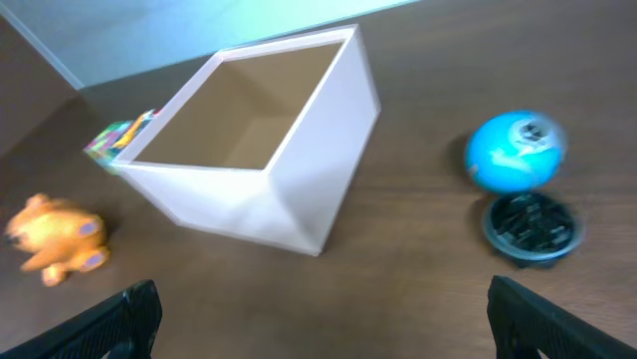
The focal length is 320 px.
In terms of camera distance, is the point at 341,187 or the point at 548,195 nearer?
the point at 548,195

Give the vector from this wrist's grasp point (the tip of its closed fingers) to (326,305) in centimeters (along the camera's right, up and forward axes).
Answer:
(0.9, -6.2, 15.0)

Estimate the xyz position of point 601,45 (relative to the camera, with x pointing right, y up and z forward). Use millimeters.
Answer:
(286, 133, 321)

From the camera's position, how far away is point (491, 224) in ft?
0.721

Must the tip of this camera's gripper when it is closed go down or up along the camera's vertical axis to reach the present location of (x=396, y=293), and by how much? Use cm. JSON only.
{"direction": "down", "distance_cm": 4.8}

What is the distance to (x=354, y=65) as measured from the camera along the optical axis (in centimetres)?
31.2

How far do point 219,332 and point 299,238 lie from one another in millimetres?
100

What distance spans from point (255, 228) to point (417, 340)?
0.512 ft

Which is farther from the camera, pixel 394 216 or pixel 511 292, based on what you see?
pixel 394 216

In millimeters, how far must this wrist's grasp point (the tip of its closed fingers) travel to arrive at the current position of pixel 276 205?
144

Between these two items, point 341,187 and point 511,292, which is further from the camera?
point 341,187

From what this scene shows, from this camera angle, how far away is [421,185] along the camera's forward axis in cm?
28.7

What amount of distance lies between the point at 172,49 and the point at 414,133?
2.143ft

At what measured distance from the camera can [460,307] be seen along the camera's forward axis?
0.695ft

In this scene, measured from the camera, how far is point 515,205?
8.70 inches

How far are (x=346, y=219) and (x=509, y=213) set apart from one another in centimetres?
12.7

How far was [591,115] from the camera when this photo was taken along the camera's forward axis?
0.272 meters

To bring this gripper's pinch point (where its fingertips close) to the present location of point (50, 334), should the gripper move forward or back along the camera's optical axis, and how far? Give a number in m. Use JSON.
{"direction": "back", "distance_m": 0.030}

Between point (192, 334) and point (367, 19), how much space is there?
52.9cm

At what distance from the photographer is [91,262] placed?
36.6 centimetres

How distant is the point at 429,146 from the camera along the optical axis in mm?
314

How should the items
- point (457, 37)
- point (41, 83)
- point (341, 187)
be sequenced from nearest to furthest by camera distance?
1. point (341, 187)
2. point (457, 37)
3. point (41, 83)

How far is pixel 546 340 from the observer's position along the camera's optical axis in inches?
2.71

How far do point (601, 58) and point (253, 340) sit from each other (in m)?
0.409

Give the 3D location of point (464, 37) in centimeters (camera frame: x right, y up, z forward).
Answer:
(19.2, 18.2, 41.5)

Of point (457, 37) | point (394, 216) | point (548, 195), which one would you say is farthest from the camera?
point (457, 37)

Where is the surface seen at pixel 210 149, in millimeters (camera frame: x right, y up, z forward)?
(-132, 37, 407)
